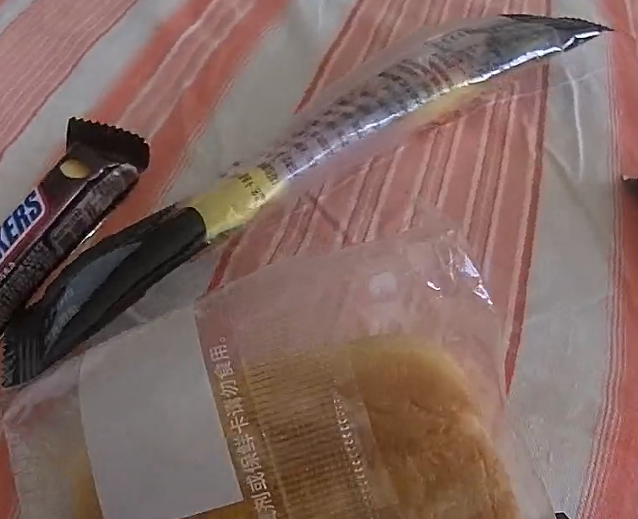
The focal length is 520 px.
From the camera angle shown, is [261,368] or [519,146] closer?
[261,368]

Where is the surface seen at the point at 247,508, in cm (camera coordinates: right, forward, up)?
(-1.0, 6.4, -3.3)

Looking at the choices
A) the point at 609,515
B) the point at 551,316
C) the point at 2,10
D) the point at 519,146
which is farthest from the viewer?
the point at 2,10

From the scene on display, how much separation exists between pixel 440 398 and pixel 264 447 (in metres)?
0.026

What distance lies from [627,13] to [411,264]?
243mm

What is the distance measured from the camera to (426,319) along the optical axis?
7.9 centimetres

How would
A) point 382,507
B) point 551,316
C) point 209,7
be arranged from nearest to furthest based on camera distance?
point 382,507 → point 551,316 → point 209,7

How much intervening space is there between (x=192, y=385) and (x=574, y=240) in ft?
0.399

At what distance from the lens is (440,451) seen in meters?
0.068

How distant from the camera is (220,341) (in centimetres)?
7.6

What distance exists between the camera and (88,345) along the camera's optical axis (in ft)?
0.389

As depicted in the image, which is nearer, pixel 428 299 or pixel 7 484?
pixel 428 299

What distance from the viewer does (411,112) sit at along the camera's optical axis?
0.439ft

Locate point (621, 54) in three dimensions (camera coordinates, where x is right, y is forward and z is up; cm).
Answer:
(13.4, 19.8, 10.2)

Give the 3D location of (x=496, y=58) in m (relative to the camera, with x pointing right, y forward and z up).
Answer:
(0.051, 0.142, 0.062)

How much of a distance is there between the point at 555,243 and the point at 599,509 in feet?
0.252

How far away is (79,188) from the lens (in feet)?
0.463

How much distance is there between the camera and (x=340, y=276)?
83mm

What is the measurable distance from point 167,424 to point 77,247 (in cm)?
9.8

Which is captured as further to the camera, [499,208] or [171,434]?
[499,208]

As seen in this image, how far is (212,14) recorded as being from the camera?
0.211 metres

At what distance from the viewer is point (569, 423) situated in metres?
0.116

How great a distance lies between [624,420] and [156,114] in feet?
0.584
